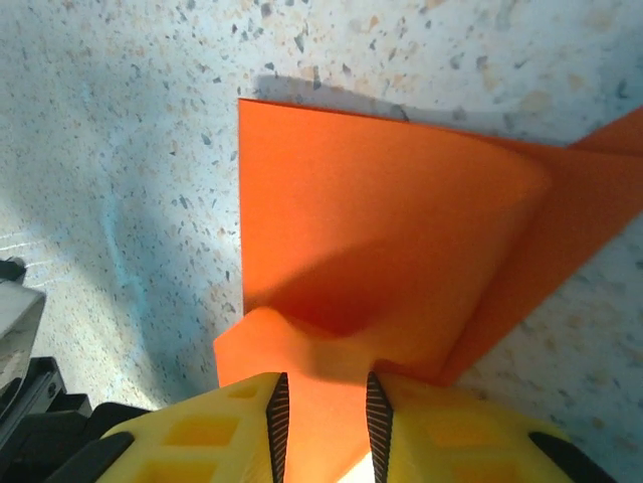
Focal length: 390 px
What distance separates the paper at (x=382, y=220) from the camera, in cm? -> 7.7 centimetres
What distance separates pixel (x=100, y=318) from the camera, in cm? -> 22.4 centimetres
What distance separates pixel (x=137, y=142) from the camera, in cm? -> 14.1 centimetres
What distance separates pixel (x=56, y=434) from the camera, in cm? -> 12.7 centimetres
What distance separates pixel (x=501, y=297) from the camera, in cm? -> 6.7 centimetres
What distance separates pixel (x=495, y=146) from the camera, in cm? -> 6.1 centimetres
